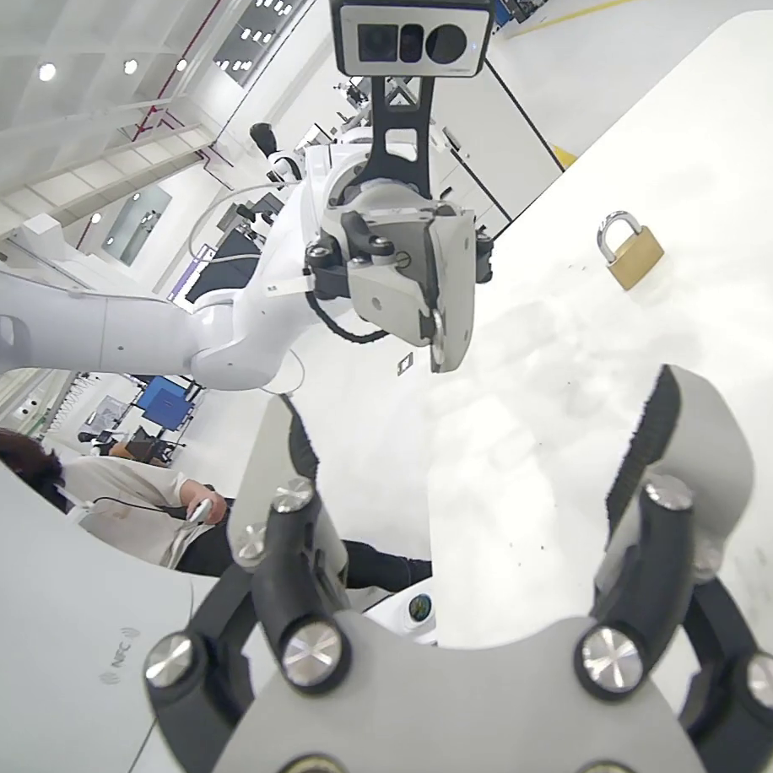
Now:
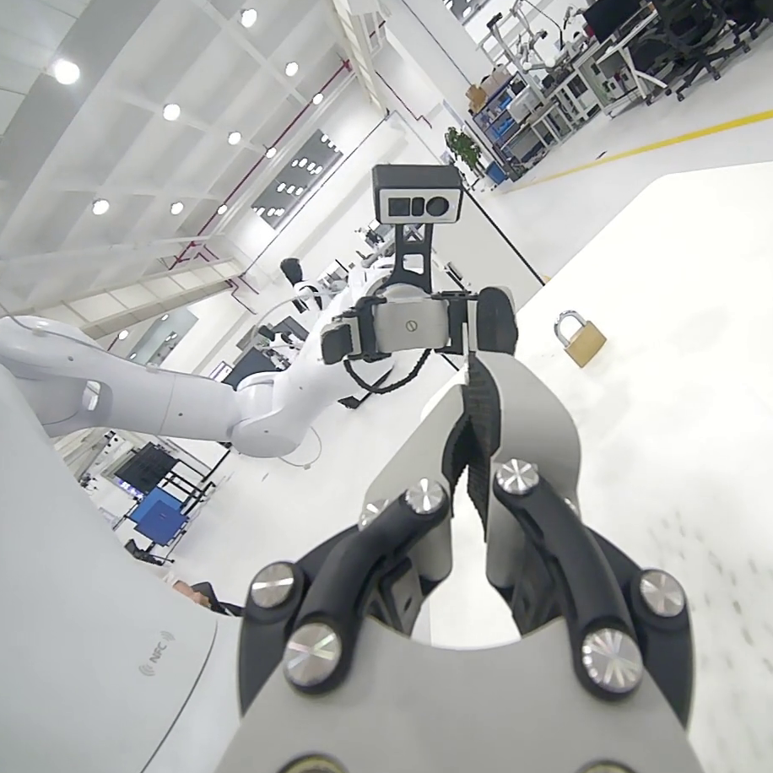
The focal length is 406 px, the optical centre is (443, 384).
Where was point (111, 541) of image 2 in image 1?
[56, 522]
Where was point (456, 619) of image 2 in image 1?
[466, 614]
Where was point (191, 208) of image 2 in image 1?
[146, 66]
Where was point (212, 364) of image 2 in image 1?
[194, 248]
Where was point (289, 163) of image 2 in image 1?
[253, 2]
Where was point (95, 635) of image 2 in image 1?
[42, 647]
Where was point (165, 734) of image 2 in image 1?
[143, 738]
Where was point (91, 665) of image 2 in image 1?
[43, 682]
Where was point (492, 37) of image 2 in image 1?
out of view
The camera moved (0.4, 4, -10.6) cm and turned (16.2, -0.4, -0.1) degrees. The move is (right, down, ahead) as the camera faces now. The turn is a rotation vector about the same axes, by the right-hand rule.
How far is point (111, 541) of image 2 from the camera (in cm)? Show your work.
In image 1: (56, 522)
Lens distortion: too large to triangulate
Estimated depth ≈ 35.8 cm
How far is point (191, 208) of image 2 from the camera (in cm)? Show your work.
In image 1: (146, 66)
Lens distortion: too large to triangulate
Estimated depth ≈ 547.0 cm
